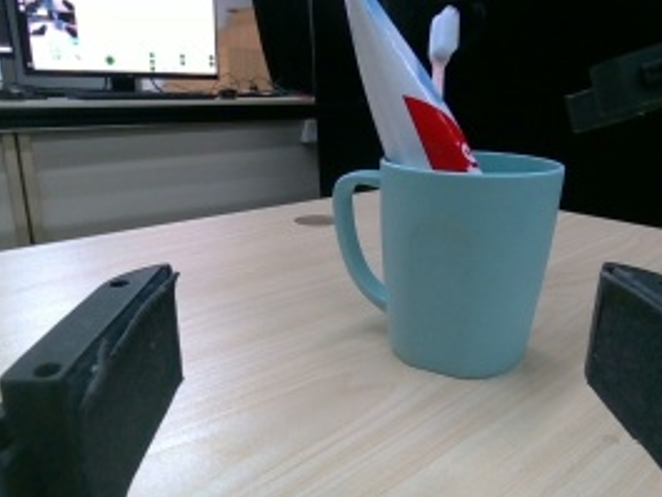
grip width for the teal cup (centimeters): 10
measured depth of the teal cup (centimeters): 24
